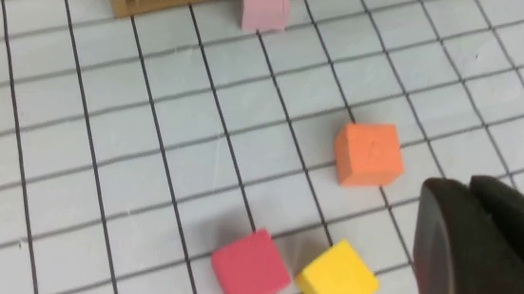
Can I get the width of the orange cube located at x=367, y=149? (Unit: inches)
About 1.8 in.

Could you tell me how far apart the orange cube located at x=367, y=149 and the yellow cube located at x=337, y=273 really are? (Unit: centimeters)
8.3 cm

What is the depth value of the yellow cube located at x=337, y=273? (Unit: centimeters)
It's about 35.6 cm away.

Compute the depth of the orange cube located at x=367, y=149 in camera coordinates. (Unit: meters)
Approximately 0.389 m.

